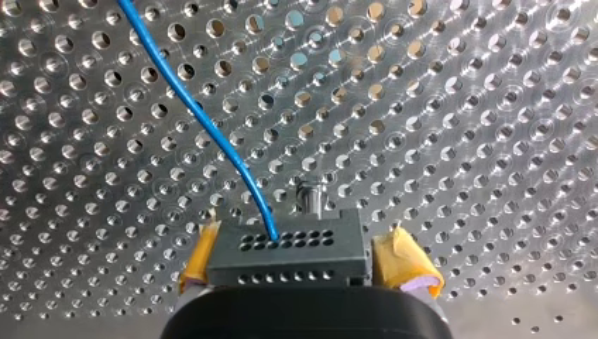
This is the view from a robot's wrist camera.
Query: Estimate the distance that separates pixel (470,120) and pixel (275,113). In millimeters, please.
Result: 108
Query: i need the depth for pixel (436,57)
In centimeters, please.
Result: 21.9
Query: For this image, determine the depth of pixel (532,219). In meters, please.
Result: 0.267
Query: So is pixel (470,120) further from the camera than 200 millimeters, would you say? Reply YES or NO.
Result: YES
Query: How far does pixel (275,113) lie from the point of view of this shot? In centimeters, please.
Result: 23.6
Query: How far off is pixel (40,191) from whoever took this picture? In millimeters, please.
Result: 267
